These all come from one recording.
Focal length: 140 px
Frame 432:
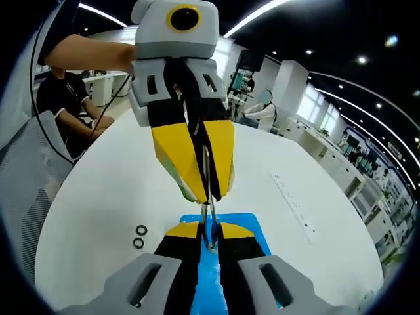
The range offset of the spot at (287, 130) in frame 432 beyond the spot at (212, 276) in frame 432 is 310.0 centimetres.
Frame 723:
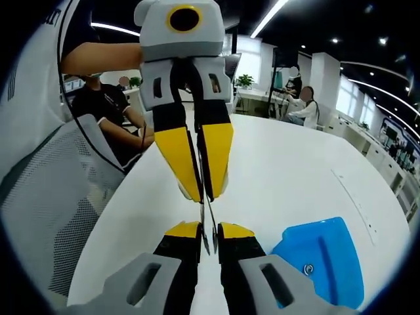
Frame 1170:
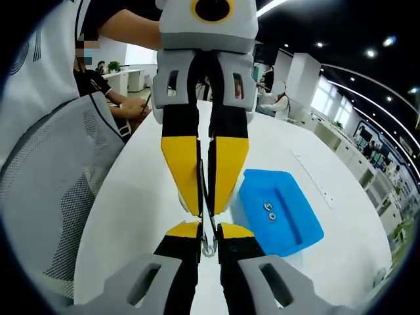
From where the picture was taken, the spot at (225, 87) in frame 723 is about 10.1 centimetres away.
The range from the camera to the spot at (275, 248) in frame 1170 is 18.0 centimetres.
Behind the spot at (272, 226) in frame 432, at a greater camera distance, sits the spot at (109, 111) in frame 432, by 191.8 centimetres.
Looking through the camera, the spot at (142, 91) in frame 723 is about 8.9 centimetres away.
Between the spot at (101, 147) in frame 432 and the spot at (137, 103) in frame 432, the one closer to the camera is the spot at (137, 103) in frame 432.
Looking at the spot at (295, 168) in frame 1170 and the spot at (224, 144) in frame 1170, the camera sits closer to the spot at (224, 144) in frame 1170.
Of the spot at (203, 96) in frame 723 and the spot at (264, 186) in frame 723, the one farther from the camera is the spot at (264, 186) in frame 723.
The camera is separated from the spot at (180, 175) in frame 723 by 7.9 centimetres.
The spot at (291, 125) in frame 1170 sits 88.2 centimetres from the camera.
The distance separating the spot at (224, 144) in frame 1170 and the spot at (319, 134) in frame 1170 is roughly 324.3 centimetres.
